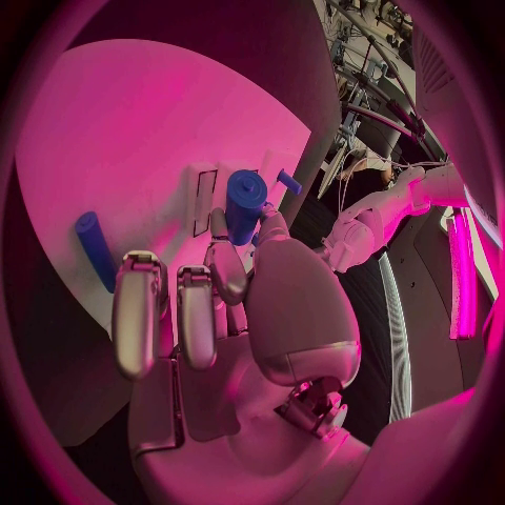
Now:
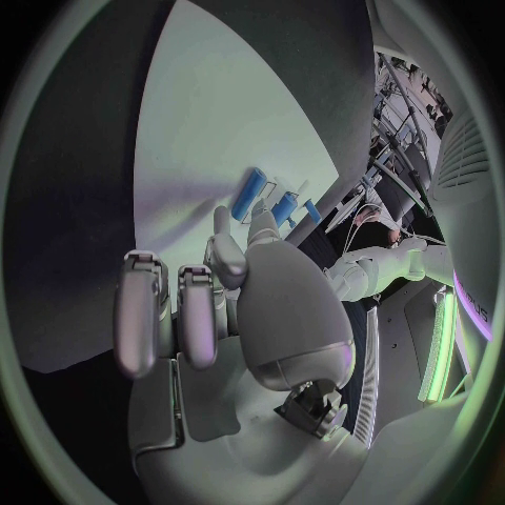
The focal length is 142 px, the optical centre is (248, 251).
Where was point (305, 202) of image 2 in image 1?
[277, 176]
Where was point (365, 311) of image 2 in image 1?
[376, 261]
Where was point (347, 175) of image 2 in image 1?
[321, 128]
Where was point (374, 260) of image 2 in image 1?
[373, 209]
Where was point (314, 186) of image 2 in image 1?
[280, 154]
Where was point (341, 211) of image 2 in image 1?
[328, 171]
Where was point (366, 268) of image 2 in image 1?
[367, 221]
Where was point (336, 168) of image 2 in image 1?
[304, 124]
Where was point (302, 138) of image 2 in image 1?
[235, 99]
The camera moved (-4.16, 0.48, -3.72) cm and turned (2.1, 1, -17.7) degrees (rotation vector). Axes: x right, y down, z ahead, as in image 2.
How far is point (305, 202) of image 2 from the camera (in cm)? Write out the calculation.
Match in image 1: (277, 176)
Lens distortion: too large to triangulate
Depth by eye ~ 26.7 cm
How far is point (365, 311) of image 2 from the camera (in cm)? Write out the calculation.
Match in image 1: (376, 261)
Lens distortion: too large to triangulate
Depth by eye ~ 235.4 cm
